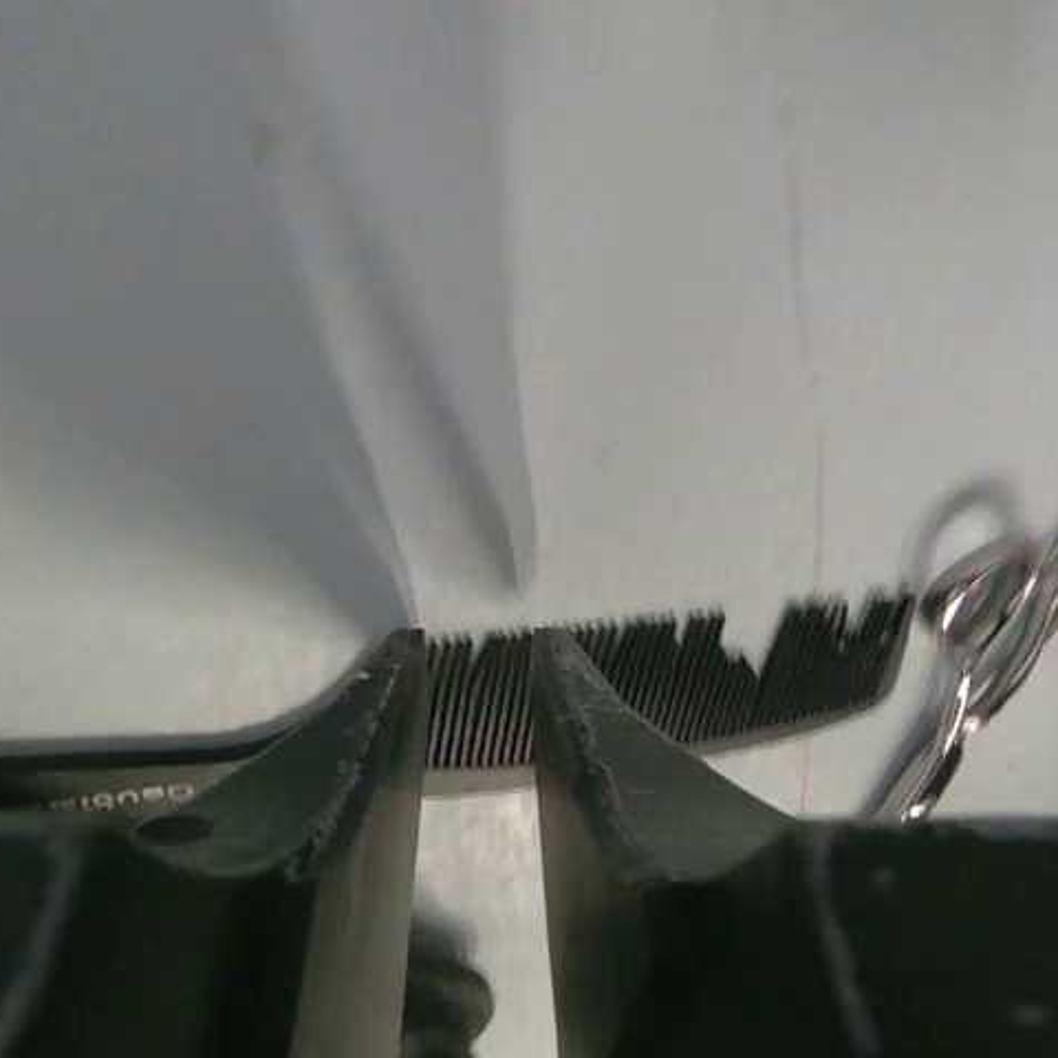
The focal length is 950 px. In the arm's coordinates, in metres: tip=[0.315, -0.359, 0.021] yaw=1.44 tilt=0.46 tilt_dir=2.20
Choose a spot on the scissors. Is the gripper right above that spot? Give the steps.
Scissors: pixel (1019, 585)
Spot straight below the gripper: (465, 634)
Error right in the image ≈ 0.123 m
Error up in the image ≈ -0.021 m (measured parallel to the ground, though from here the point appears above the landing spot)
Image right, in the arm's axes = (cos(yaw), sin(yaw)) = (cos(1.44), sin(1.44)) = (0.130, 0.991)
Image up, in the arm's axes = (-sin(yaw), cos(yaw)) = (-0.991, 0.130)
Move = error right * image right + error up * image up = 0.123 * (0.130, 0.991) + (-0.021) * (-0.991, 0.130) = (0.037, 0.119) m
New position = tip + move = (0.315, -0.359) + (0.037, 0.119) = (0.352, -0.240) m
Distance to move = sqrt(0.037^2 + 0.119^2) = 0.125 m
Lined up (within 0.02 m)? 0.125 >= 0.02, so no
